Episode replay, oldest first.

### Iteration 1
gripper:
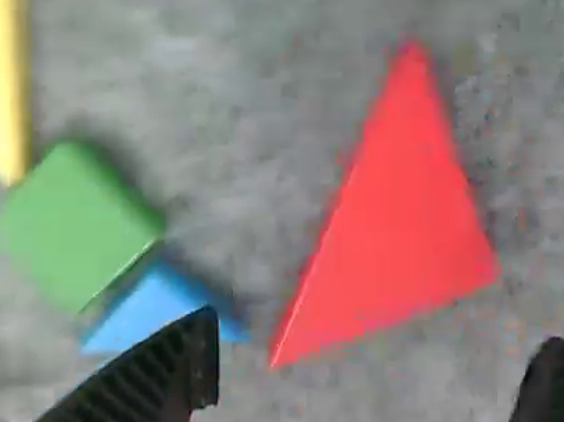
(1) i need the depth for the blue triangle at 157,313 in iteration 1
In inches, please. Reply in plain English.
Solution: Approximately 6.8 inches.

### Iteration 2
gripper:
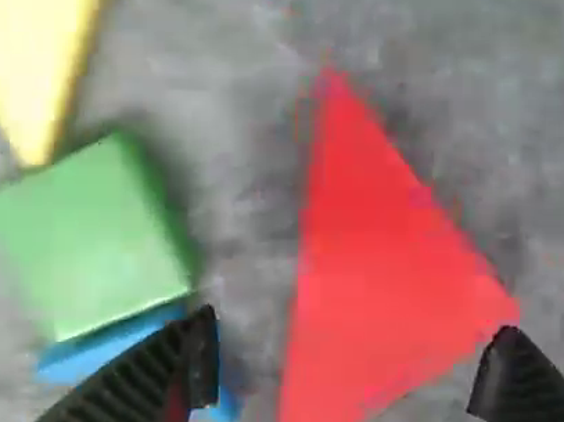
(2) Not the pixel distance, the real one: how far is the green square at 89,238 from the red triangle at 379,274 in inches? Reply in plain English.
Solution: roughly 2.5 inches
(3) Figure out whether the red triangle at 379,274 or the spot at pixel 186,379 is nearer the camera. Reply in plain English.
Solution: Going with the spot at pixel 186,379.
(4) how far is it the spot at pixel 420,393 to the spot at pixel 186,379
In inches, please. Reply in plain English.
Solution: The distance is about 2.7 inches.

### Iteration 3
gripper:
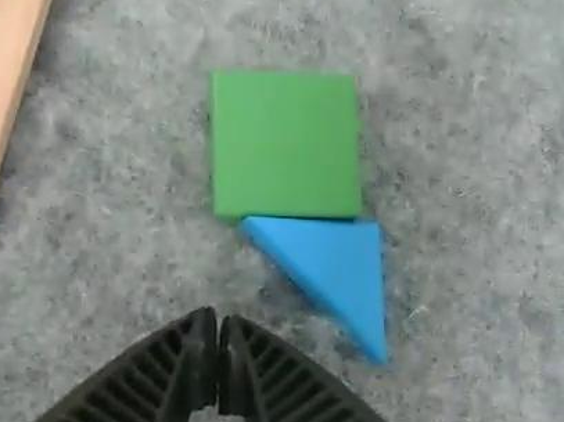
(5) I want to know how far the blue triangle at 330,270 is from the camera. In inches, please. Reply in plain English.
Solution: The depth is 5.8 inches.

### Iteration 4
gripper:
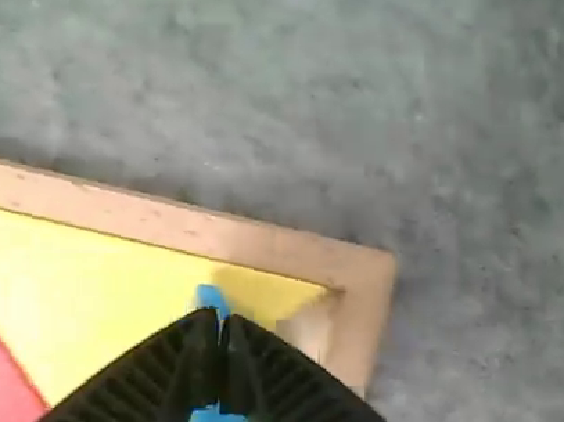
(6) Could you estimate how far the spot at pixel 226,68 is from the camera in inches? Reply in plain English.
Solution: Approximately 5.7 inches.
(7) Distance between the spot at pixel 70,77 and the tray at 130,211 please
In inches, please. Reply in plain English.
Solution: Approximately 1.3 inches.
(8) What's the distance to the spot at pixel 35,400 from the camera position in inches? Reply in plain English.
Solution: It's roughly 5.6 inches from the lens.
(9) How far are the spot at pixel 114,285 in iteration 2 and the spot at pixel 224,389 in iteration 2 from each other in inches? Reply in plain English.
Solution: Just about 1.6 inches.
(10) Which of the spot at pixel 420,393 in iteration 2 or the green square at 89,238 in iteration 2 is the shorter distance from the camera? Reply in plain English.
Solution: The nearer one is the green square at 89,238 in iteration 2.
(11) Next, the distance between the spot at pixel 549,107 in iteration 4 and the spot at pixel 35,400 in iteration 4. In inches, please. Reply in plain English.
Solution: Approximately 5.4 inches.
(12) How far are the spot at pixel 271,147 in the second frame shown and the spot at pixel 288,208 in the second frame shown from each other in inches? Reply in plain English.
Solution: About 0.6 inches, straight-line.
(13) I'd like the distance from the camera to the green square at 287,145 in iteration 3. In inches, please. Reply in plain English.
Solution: 5.9 inches or so.
